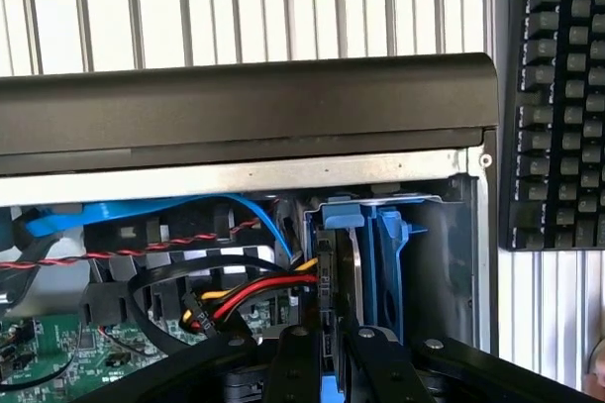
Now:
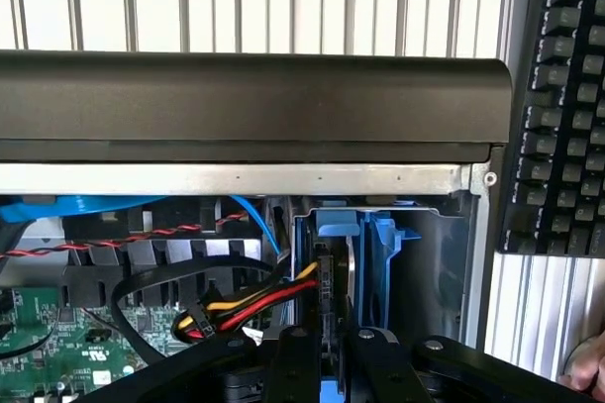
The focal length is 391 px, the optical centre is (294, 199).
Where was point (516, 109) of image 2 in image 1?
[508, 108]
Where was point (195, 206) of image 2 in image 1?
[209, 216]
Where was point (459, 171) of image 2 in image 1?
[456, 155]
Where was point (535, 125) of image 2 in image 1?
[528, 123]
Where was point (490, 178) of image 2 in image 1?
[486, 160]
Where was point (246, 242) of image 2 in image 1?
[259, 248]
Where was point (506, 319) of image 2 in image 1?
[523, 319]
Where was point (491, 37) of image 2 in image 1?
[477, 45]
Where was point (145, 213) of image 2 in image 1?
[162, 227]
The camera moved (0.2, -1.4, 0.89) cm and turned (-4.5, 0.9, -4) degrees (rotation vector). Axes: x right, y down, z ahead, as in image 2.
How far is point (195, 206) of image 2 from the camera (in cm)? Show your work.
Match in image 1: (209, 216)
Lens distortion: small
Without the rotation = (209, 216) rotated by (4.5, -0.9, 4) degrees = (203, 179)
Parallax in y = 179 − 206 = -27 px
Pixels from centre = 179 − 199 = -20 px
Depth = (focal length × move down − pixels from centre × move ahead) ÷ parallax = (391 × (-1.4) − (-20) × 0.89) ÷ (-27) = (-547.4 − (-17.8)) ÷ (-27) = -529.6 ÷ (-27) = 19.6 cm
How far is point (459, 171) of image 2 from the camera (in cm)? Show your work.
Match in image 1: (456, 155)
Lens distortion: small
Without the rotation = (456, 155) rotated by (4.5, -0.9, 4) degrees = (454, 135)
Parallax in y = 135 − 171 = -36 px
Pixels from centre = 135 − 199 = -64 px
Depth = (focal length × move down − pixels from centre × move ahead) ÷ parallax = (391 × (-1.4) − (-64) × 0.89) ÷ (-36) = (-547.4 − (-56.96)) ÷ (-36) = -490.44 ÷ (-36) = 13.6 cm
